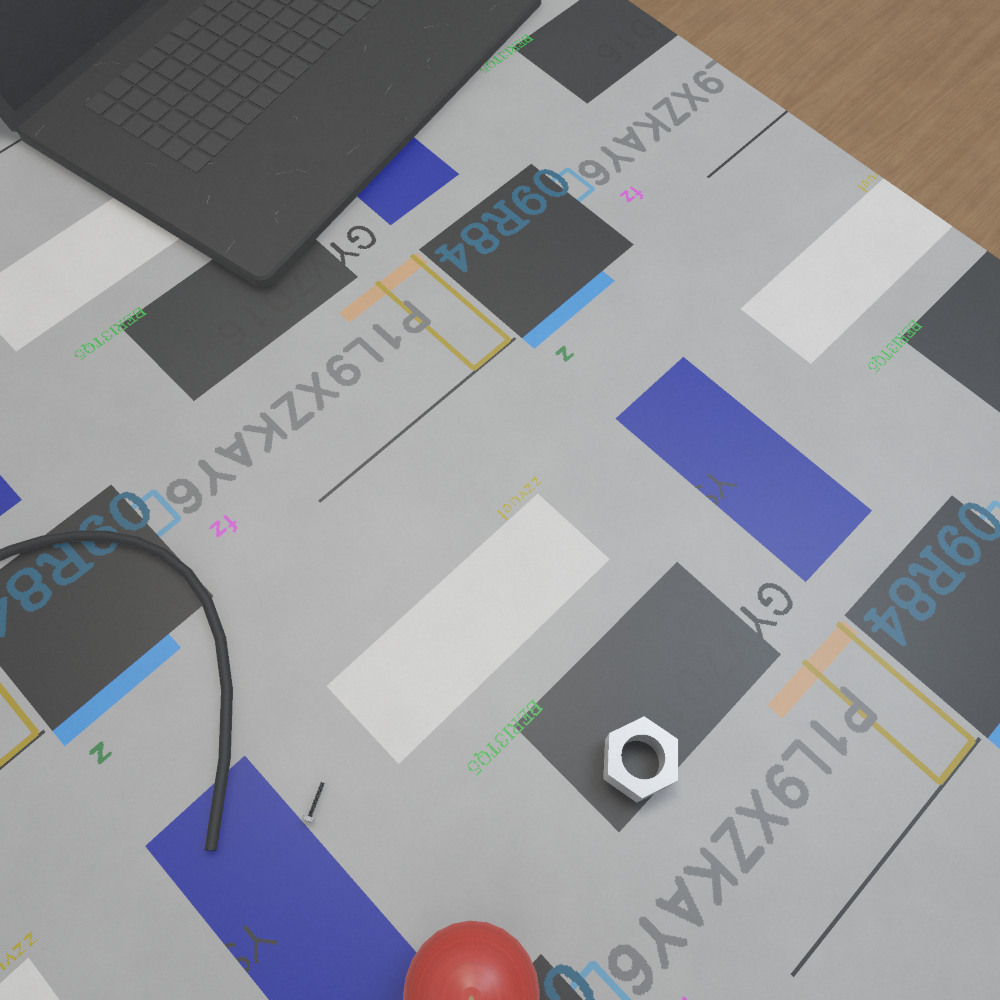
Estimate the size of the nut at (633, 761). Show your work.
True size: about 4.6 cm
Endpoints: (603, 777), (677, 740)
Size in the image = sqrt((677 - 603)^2 + (777 - 740)^2) = 83 px
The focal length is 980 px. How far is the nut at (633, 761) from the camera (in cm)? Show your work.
Distance from the camera = focal length * true size / size in the image = 980 * 4.6 / 83 = 54.3 cm
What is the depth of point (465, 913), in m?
0.525
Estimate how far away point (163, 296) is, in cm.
68.0
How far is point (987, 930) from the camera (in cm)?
52.7
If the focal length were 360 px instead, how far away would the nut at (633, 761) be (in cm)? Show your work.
Distance from the camera = focal length * true size / size in the image = 360 * 4.6 / 83 = 20.0 cm
